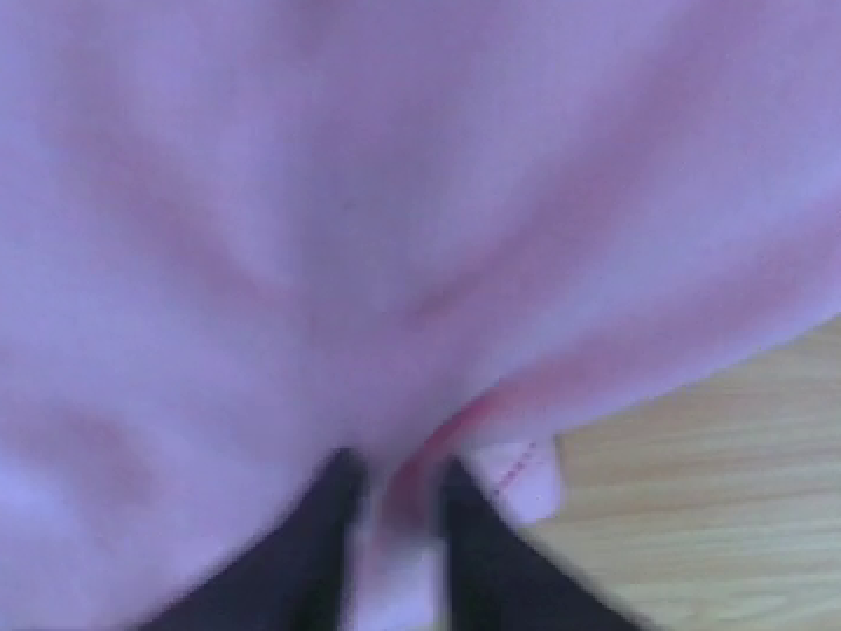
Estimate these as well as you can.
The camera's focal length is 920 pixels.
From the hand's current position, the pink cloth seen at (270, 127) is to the left.
